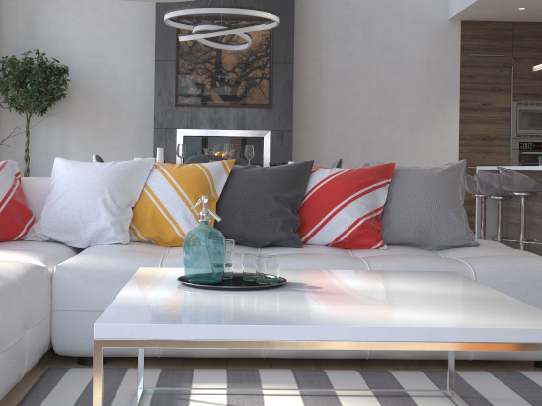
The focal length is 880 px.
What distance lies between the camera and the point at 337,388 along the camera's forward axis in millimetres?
3146

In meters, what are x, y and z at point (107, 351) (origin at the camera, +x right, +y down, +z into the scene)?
(-0.64, 0.58, 3.40)

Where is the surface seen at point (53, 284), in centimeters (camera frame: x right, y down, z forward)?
(-84, 31, 337)

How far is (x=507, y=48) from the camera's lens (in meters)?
9.87

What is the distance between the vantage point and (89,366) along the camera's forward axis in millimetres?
3470

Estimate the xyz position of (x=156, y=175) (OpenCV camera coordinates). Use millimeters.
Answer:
(-541, -129, 4119)

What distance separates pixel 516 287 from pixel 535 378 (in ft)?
1.16

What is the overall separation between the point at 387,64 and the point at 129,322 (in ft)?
27.0

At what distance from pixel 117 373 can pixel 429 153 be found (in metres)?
7.09

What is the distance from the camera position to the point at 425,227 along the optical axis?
13.5 ft

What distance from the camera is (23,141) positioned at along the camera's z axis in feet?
31.5

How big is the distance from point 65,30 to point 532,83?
5265mm

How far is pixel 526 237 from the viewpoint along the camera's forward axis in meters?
7.85

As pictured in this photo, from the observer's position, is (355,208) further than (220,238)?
Yes

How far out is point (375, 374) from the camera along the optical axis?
3369 mm

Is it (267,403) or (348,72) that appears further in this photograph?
(348,72)

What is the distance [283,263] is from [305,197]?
712 millimetres

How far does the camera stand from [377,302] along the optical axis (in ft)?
7.62

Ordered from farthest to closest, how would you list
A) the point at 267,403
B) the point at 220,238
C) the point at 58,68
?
the point at 58,68, the point at 267,403, the point at 220,238

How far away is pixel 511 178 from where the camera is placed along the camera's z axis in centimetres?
706

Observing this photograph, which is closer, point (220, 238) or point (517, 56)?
point (220, 238)

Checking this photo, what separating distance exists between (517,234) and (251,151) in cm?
258

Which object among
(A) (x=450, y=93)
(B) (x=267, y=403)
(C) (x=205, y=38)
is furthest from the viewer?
(A) (x=450, y=93)
